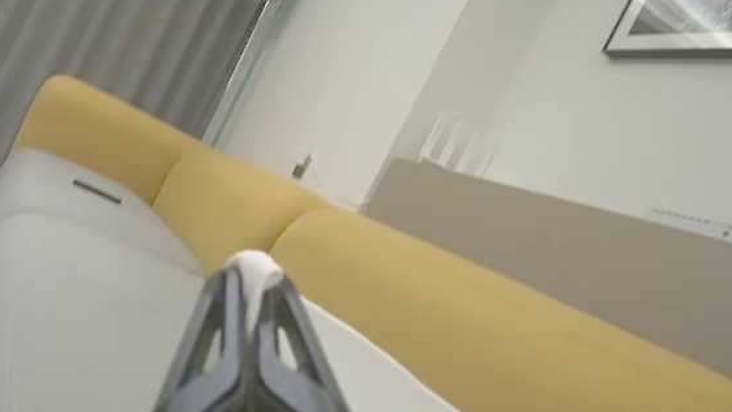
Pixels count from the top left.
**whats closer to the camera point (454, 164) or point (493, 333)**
The closer one is point (493, 333).

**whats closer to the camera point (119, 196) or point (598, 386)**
The closer one is point (598, 386).

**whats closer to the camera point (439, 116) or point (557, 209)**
The closer one is point (557, 209).

